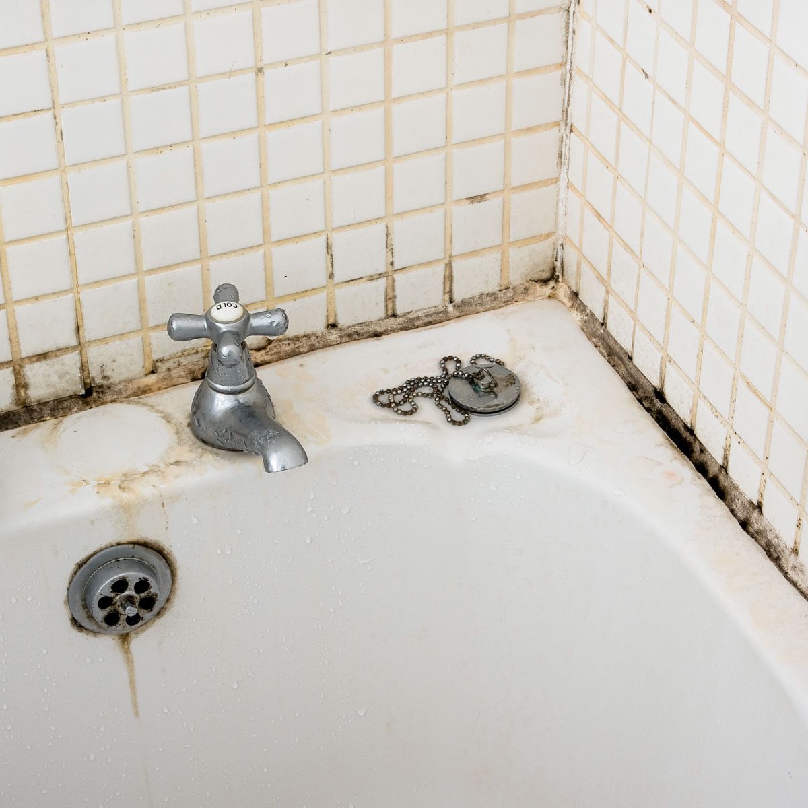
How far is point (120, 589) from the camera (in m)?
1.144
